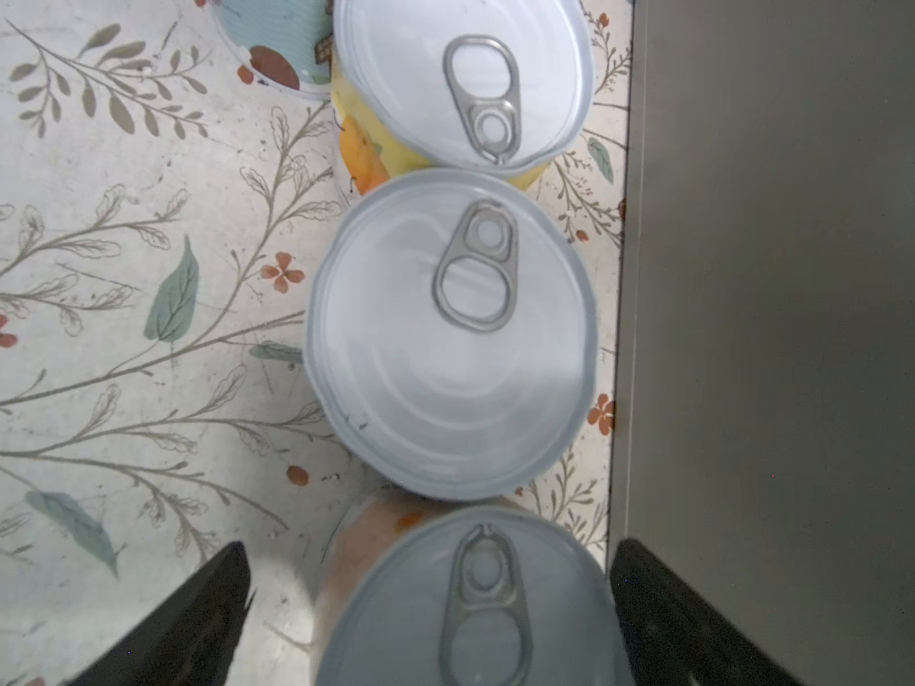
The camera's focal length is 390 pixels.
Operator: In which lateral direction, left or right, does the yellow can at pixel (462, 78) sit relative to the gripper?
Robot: With the gripper as reference, the yellow can at pixel (462, 78) sits to the right.
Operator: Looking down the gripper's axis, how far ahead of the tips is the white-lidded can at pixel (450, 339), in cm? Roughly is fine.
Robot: Depth-wise, along the approach, the white-lidded can at pixel (450, 339) lies in front of the fingers by 2 cm.
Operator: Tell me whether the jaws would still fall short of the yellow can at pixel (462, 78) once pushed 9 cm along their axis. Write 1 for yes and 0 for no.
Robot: 0
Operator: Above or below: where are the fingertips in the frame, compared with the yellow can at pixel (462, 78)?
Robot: The fingertips appear below the yellow can at pixel (462, 78) in the frame.
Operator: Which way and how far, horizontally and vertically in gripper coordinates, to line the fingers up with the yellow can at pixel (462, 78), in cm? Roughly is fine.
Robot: To center the yellow can at pixel (462, 78) on the tool axis, the gripper moves 1 cm right and 10 cm up.
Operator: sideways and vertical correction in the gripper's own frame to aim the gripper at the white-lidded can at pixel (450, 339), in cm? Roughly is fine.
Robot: To line the gripper up with the white-lidded can at pixel (450, 339) in its own frame, it should move 1 cm right and 5 cm up.
